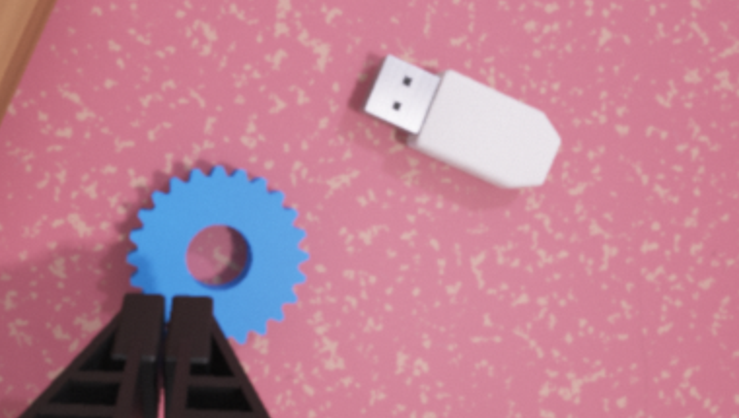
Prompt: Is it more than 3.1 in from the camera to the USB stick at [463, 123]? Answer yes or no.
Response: Yes

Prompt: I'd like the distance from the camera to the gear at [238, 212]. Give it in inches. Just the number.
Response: 6.0

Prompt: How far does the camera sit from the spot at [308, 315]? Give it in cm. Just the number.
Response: 16.5

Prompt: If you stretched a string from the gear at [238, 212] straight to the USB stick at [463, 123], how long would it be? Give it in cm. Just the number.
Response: 4.8

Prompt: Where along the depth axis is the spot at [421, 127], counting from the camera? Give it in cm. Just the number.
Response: 16.4

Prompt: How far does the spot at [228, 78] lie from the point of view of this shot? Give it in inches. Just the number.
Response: 6.2

